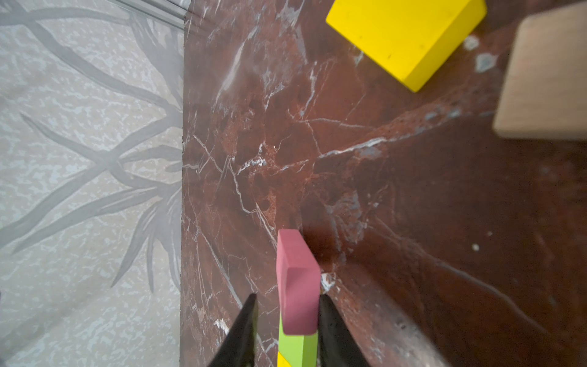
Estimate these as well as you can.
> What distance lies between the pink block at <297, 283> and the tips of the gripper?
approximately 15 millimetres
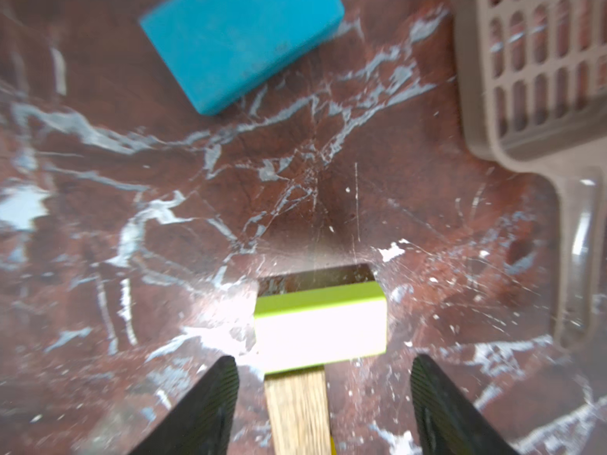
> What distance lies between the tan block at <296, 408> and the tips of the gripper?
approximately 52 millimetres
